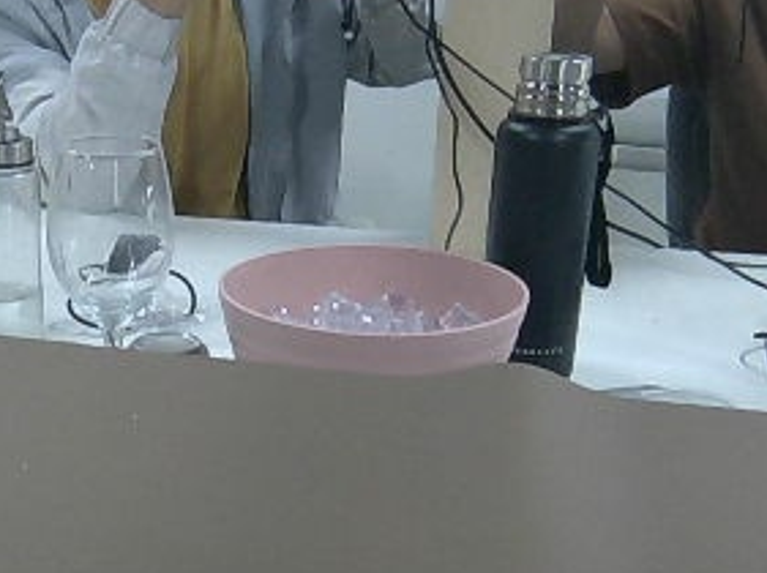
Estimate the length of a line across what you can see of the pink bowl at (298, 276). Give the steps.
Physical span ≈ 19.3 cm
Edges: (225, 309), (522, 309)
Span in the image = 522 - 225 = 297 px
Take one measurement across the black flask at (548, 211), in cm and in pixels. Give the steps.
Physical span ≈ 6.8 cm
Edges: (491, 206), (592, 216)
Span in the image = √((592 - 491)² + (216 - 206)²) = 101 px
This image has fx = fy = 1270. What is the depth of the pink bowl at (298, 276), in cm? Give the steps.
Depth = focal length × physical span / span in the image = 1270 × 19.3 / 297 = 82.5 cm
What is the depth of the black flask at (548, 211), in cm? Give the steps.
Depth = focal length × physical span / span in the image = 1270 × 6.8 / 101 = 85.5 cm
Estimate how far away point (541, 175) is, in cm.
85.4
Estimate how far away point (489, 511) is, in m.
0.509
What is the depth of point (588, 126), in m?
0.850
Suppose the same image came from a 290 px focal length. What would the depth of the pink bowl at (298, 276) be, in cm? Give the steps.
Depth = focal length × physical span / span in the image = 290 × 19.3 / 297 = 18.8 cm
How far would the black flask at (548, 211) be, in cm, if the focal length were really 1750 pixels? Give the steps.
Depth = focal length × physical span / span in the image = 1750 × 6.8 / 101 = 117.8 cm
